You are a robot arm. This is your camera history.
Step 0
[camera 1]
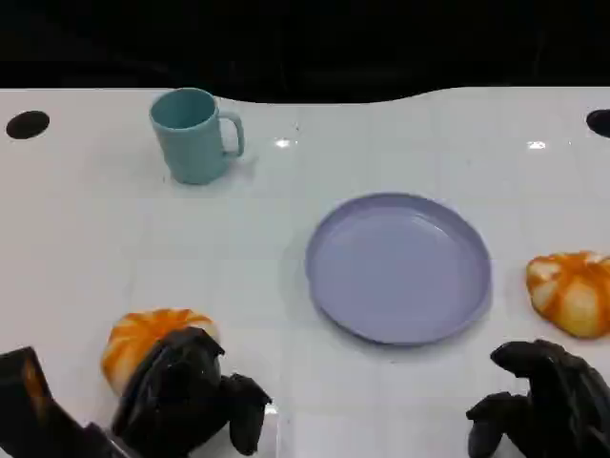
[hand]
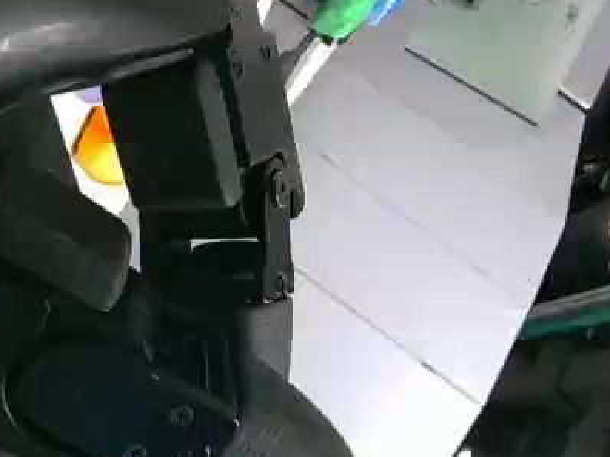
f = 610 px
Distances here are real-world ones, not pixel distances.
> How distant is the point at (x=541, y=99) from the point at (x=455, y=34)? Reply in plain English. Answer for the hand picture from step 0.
Going straight from the point at (x=455, y=34) to the point at (x=541, y=99) covers 0.22m.
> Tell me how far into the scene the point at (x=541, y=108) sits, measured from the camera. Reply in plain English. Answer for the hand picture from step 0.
The estimated depth of the point at (x=541, y=108) from the camera is 1.27m.
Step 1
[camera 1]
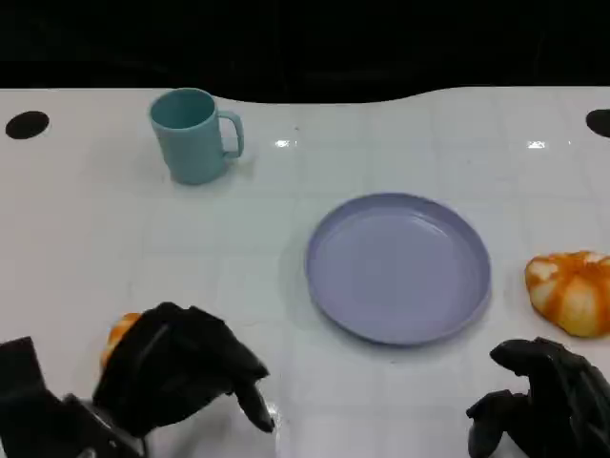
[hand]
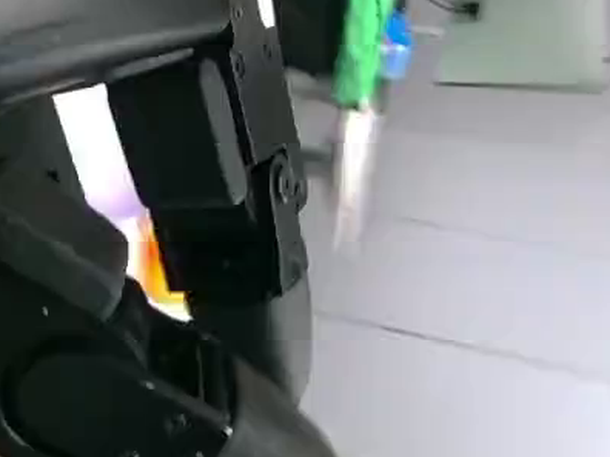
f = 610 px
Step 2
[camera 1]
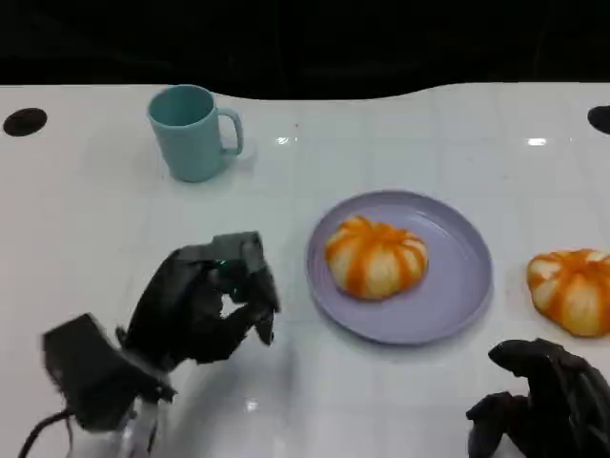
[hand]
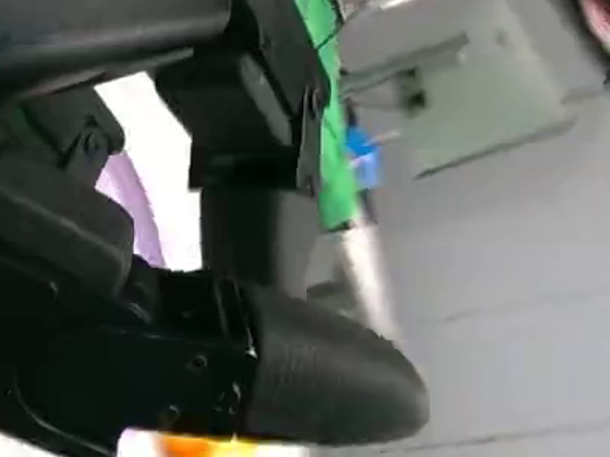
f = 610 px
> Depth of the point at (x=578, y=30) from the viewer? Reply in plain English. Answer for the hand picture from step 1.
The point at (x=578, y=30) appears at a camera distance of 1.26m.
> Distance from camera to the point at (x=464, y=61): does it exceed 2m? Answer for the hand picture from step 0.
nope
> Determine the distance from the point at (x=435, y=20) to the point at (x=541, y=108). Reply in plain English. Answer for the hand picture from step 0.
As the crow flies, the point at (x=435, y=20) to the point at (x=541, y=108) is 0.28m.
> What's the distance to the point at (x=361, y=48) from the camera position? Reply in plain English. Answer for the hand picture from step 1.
The distance from the camera to the point at (x=361, y=48) comes out to 0.91m.
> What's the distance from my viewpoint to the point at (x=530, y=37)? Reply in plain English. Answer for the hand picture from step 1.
The point at (x=530, y=37) lies at roughly 1.25m from the camera.
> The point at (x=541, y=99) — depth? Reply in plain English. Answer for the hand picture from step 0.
The camera sees the point at (x=541, y=99) at a depth of 1.28m.
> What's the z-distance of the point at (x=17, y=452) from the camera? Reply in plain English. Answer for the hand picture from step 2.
The image puts the point at (x=17, y=452) at a depth of 0.27m.
